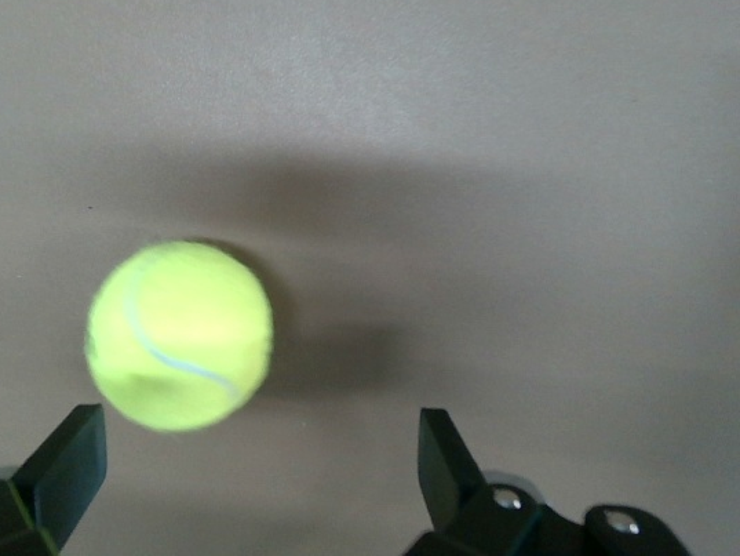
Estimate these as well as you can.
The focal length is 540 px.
is the tennis ball @ <178, 345> on the gripper's right side
Yes or no? No
What's the camera depth reading for the tennis ball @ <178, 345>? Spell it out. Eighteen centimetres
